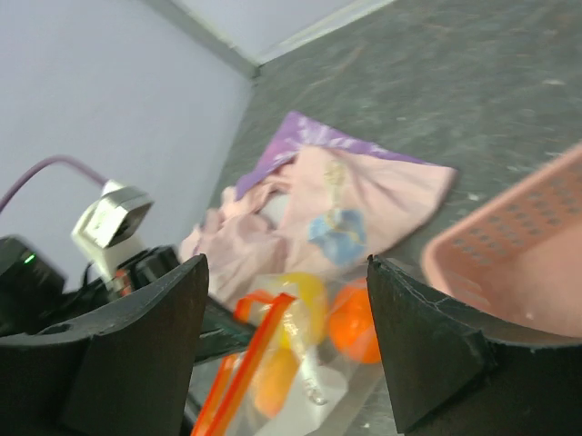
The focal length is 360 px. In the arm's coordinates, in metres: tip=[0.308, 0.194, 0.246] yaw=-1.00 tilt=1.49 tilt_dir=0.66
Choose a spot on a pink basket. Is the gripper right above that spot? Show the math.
Pink basket: pixel (507, 261)
Where the gripper would land: (495, 345)
Error right in the picture ≈ 0.030 m
Error up in the picture ≈ 0.064 m
Picture right, in the arm's axes = (cos(yaw), sin(yaw)) = (cos(-1.00), sin(-1.00)) = (0.540, -0.841)
Picture up, in the arm's axes = (-sin(yaw), cos(yaw)) = (0.841, 0.540)
Move = error right * picture right + error up * picture up = 0.030 * (0.540, -0.841) + 0.064 * (0.841, 0.540) = (0.070, 0.009) m
New position = tip + move = (0.308, 0.194) + (0.070, 0.009) = (0.378, 0.203) m
Length of the move = sqrt(0.070^2 + 0.009^2) = 0.071 m
Lined up (within 0.02 m)? 0.071 >= 0.02, so no
